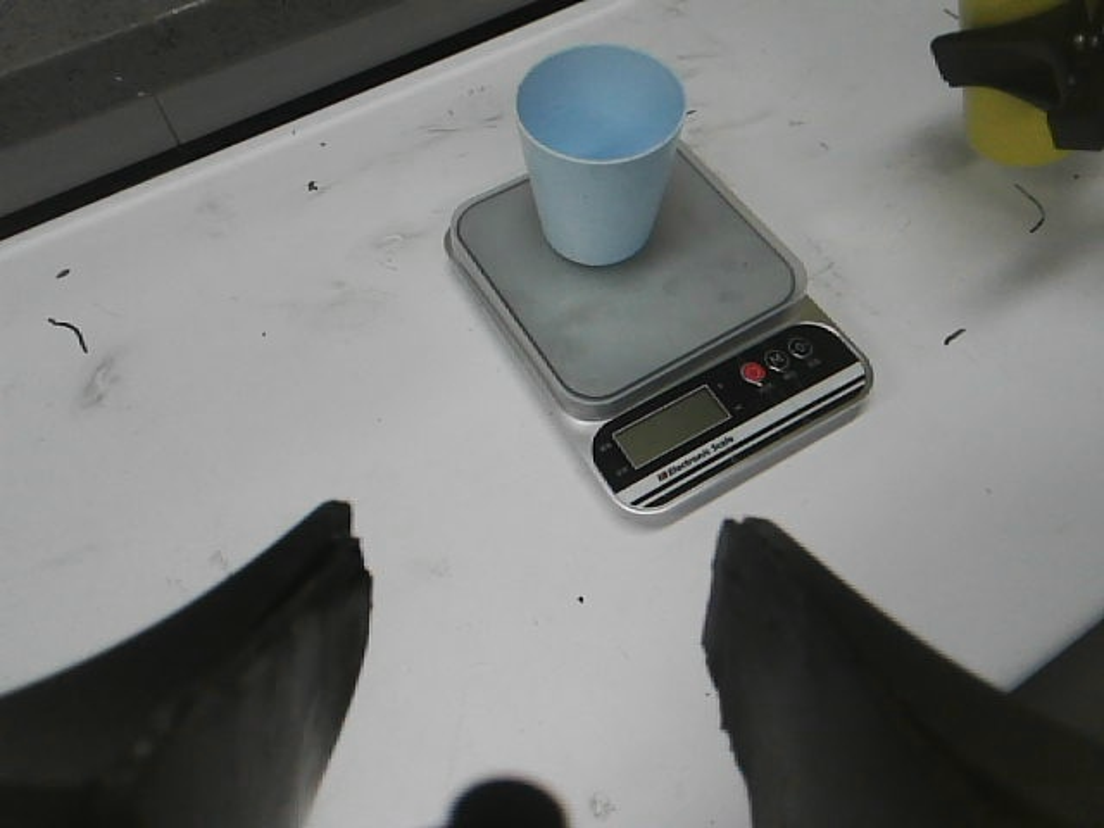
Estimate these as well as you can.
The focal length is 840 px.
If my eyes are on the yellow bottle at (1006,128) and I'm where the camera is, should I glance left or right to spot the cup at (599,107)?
left
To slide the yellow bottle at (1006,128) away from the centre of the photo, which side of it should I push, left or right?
left
